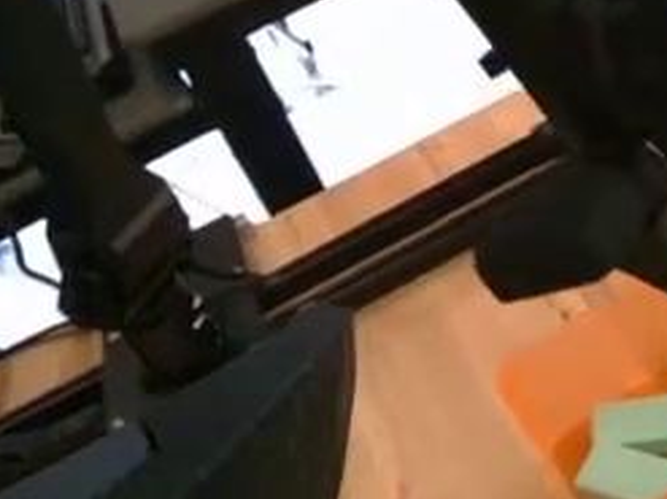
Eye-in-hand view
Query: At what distance from the camera does the spot at pixel x=268, y=155 appear in metres? Number only.
Result: 1.028
Query: At what distance from the camera does the spot at pixel x=184, y=262 appear in metres? Number only.
Result: 0.645
Query: At what distance from the camera does the spot at pixel x=652, y=333 appear in metres? Number only.
Result: 0.510
Query: At what distance from the camera does the spot at pixel x=290, y=230 appear in metres? Number only.
Result: 0.799
Query: At what distance from the camera does the spot at pixel x=665, y=492 appear in metres? Number only.
Result: 0.391
Query: At what distance from the camera does the spot at pixel x=303, y=90 appear in metres? Number only.
Result: 2.988
Query: Measure how far the spot at pixel x=665, y=492 and the spot at pixel x=290, y=230 are from each other. Use metres. Number only.
Result: 0.467
